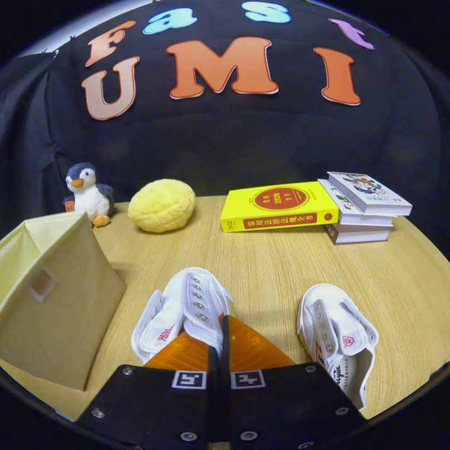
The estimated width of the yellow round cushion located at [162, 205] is 171 mm.
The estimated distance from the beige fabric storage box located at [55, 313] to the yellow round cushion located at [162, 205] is 348 mm.
